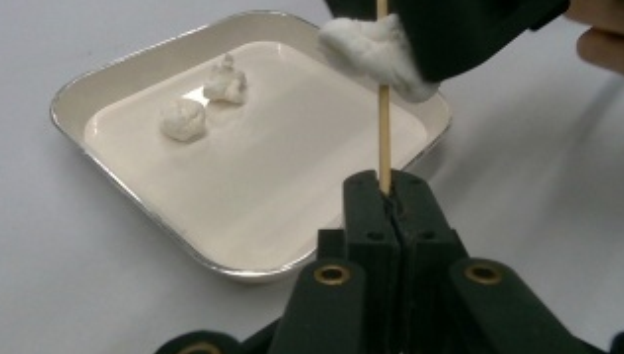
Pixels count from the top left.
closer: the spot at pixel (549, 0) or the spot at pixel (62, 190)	the spot at pixel (549, 0)
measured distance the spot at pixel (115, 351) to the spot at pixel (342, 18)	13 centimeters
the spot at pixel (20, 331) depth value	15 centimeters
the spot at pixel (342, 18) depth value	11 centimeters
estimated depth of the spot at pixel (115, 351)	14 centimeters
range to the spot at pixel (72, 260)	17 centimeters
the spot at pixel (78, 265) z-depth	16 centimeters
